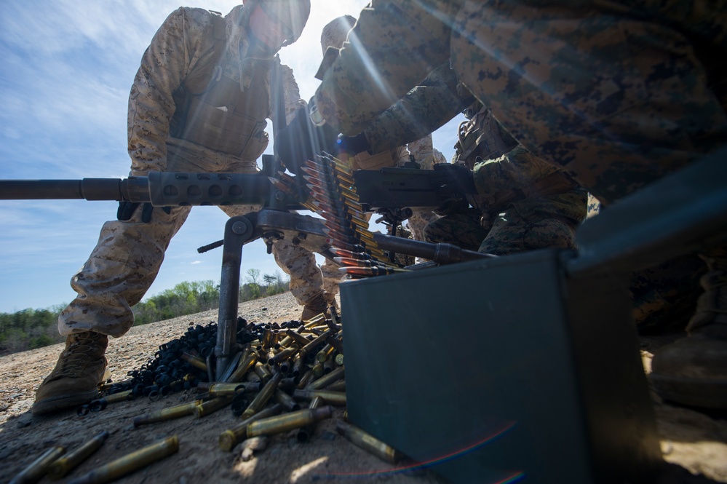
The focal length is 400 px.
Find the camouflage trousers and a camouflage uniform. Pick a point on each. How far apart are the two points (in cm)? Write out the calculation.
Camouflage trousers: at (148, 247), depth ≈ 105.2 cm
Camouflage uniform: at (169, 151), depth ≈ 128.1 cm
Gap in the image plane ≈ 30.7 cm
Depth gap = 128.1 - 105.2 = 22.9 cm
Distance = sqrt(gap in the image plane^2 + depth gap^2) = sqrt(30.7^2 + 22.9^2) = 38.3 cm
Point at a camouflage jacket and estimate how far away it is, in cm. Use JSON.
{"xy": [173, 70], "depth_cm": 124.6}
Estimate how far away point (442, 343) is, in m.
0.395
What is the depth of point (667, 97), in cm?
41.9
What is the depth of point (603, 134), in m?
0.449
